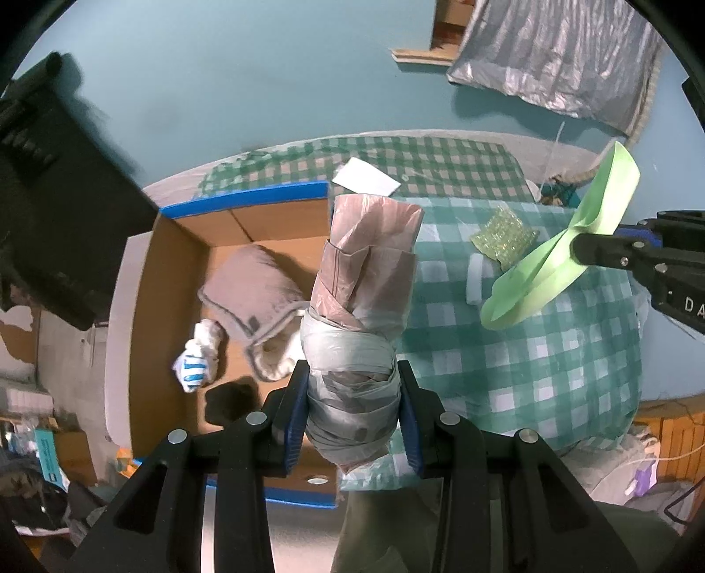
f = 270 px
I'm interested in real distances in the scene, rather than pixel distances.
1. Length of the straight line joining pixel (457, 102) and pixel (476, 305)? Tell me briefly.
Pixel (457, 102) and pixel (476, 305) are 75.3 cm apart.
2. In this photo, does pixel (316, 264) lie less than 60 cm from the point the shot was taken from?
yes
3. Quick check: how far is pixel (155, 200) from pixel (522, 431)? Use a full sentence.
The vector from pixel (155, 200) to pixel (522, 431) has a length of 130.8 cm.
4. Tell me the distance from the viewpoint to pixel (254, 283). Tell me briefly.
Pixel (254, 283) has a depth from the camera of 26.8 cm.
